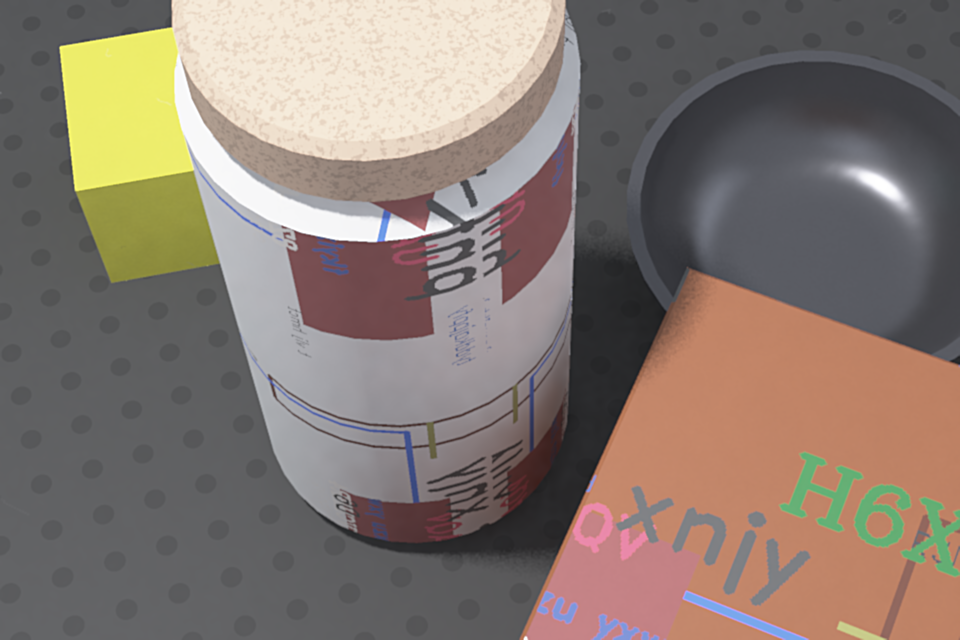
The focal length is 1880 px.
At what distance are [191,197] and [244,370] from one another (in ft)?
0.133

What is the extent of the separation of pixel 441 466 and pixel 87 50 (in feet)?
0.425

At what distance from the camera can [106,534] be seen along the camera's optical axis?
0.398 m

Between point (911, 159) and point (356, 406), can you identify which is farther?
point (911, 159)

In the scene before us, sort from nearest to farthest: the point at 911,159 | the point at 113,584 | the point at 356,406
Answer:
the point at 356,406, the point at 113,584, the point at 911,159

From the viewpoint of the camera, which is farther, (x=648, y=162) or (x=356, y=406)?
(x=648, y=162)

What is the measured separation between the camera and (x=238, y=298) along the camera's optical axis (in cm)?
32.9

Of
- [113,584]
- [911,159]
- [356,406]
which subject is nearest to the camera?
[356,406]

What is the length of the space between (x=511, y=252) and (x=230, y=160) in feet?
0.156

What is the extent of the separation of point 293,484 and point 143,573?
0.036 meters

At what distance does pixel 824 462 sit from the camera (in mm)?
330

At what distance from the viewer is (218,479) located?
40.4 centimetres

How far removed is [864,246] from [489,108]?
17.4 cm

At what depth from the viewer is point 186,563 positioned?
1.295 ft

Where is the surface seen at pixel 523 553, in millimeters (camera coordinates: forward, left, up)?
(394, -9, -49)

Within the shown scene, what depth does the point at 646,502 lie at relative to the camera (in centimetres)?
32.7

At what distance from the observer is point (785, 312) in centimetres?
34.5

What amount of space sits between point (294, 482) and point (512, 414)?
61 mm

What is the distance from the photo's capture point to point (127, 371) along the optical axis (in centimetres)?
41.7

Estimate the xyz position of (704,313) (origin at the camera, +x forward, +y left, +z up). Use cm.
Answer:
(34.5, -4.1, 0.1)

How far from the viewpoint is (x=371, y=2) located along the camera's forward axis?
0.282 meters

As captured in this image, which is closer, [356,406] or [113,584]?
[356,406]

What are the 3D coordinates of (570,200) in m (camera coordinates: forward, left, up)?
(0.318, -0.015, 0.020)
